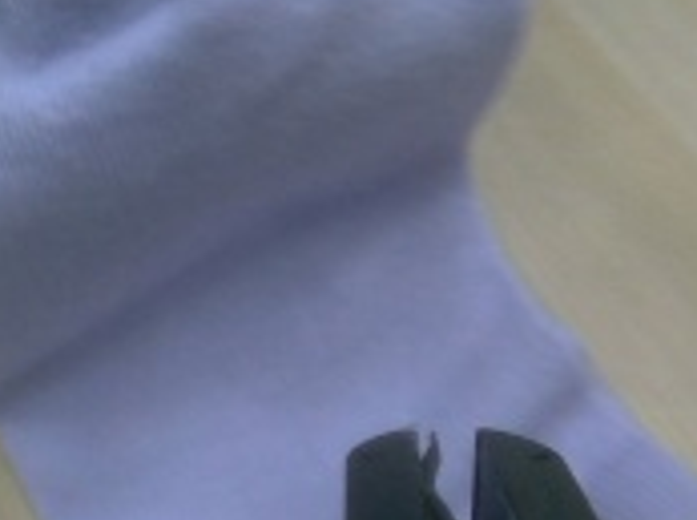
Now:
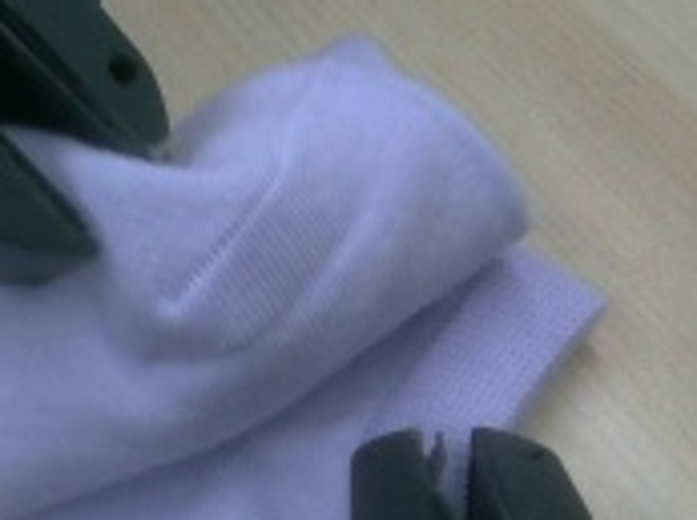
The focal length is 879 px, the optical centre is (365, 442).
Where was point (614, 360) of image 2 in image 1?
out of view
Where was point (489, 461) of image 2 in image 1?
on the gripper
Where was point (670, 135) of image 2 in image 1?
out of view
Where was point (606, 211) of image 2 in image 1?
out of view
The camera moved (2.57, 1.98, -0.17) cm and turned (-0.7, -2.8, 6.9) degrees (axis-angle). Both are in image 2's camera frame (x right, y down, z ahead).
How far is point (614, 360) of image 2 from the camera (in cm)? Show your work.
Same point in image 1: out of view, so can't triangulate
Depth by eye: about 12.9 cm
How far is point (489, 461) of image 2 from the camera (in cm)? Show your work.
Same point in image 1: it moves with the camera, so can't triangulate
Depth by eye: about 9.0 cm
